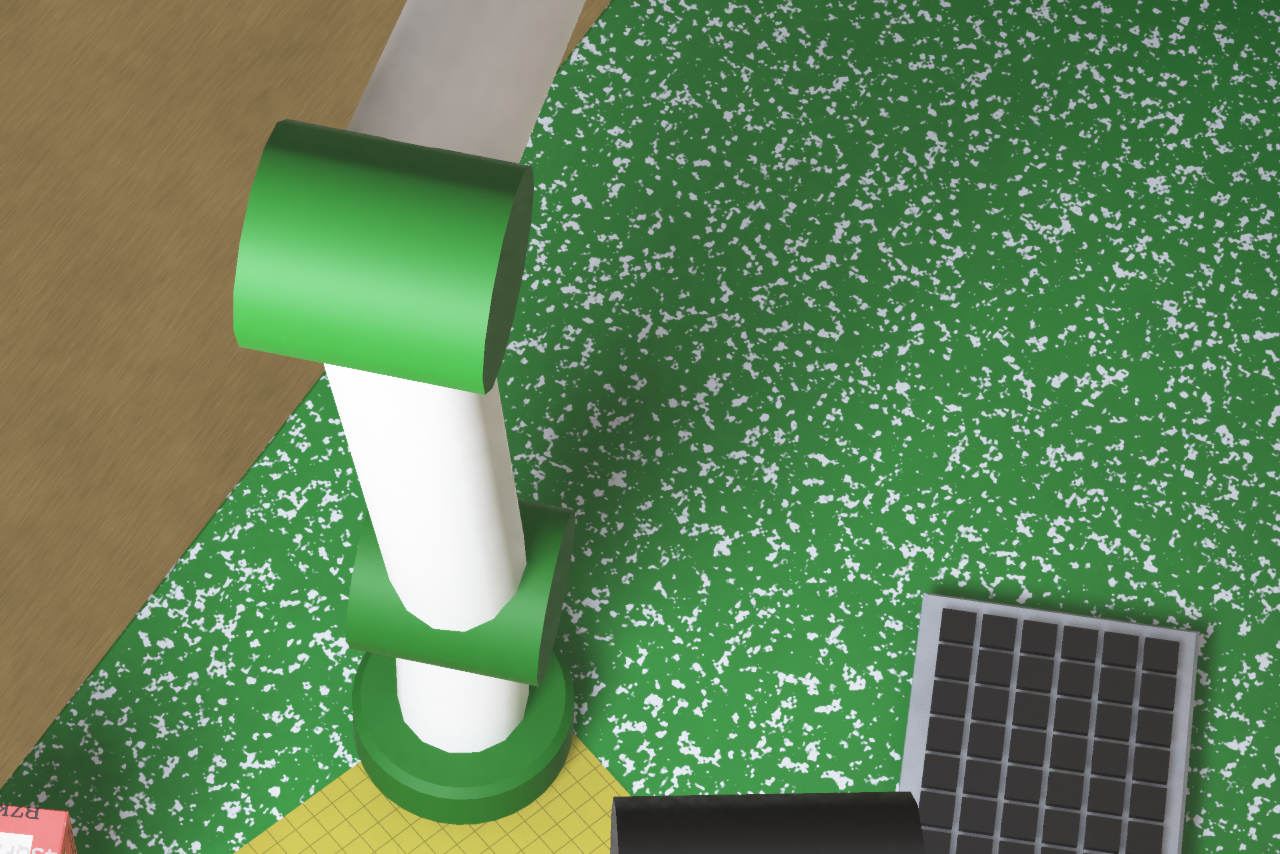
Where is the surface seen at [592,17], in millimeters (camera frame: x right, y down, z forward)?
(-33, -286, 2828)

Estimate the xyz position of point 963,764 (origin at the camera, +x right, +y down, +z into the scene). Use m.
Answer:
(0.148, 0.154, 1.852)

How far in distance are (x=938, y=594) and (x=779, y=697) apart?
9.0 cm

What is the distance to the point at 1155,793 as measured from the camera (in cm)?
184.4

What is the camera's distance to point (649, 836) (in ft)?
3.81

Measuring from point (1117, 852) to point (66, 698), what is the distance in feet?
3.02

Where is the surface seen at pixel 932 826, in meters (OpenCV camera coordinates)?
(0.133, 0.181, 1.835)

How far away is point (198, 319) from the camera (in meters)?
2.69

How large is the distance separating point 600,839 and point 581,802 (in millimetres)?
20

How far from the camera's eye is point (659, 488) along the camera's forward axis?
193.6 centimetres

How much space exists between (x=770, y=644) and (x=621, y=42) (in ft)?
1.15

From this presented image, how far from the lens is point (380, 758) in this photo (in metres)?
1.82

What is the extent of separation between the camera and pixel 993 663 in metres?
1.88

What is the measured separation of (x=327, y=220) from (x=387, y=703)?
56.6 cm

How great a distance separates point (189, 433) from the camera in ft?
8.69

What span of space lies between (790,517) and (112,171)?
0.95 m

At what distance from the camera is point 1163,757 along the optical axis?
6.081ft

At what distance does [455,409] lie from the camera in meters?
1.42

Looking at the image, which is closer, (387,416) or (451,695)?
(387,416)

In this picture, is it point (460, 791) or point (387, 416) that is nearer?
point (387, 416)

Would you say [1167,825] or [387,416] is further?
[1167,825]
